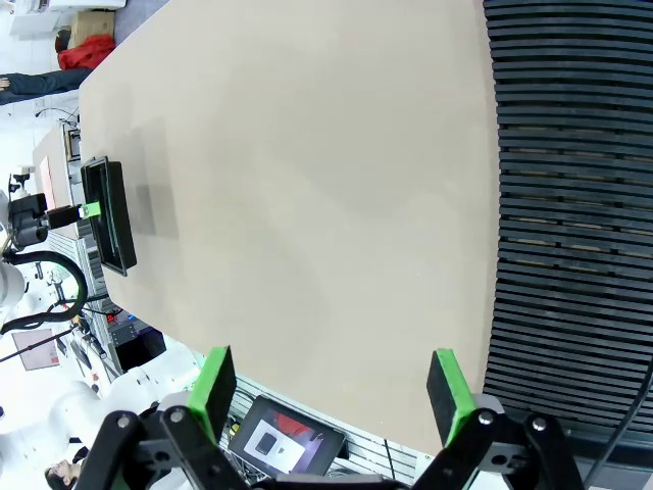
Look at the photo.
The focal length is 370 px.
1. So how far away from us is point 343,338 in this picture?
It's 39.3 centimeters away.
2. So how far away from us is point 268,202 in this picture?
It's 40.6 centimeters away.
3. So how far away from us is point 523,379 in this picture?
It's 25.2 centimeters away.
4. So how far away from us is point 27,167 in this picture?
It's 47.7 centimeters away.
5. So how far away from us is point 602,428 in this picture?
It's 21.2 centimeters away.
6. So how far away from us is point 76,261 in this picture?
It's 161.1 centimeters away.
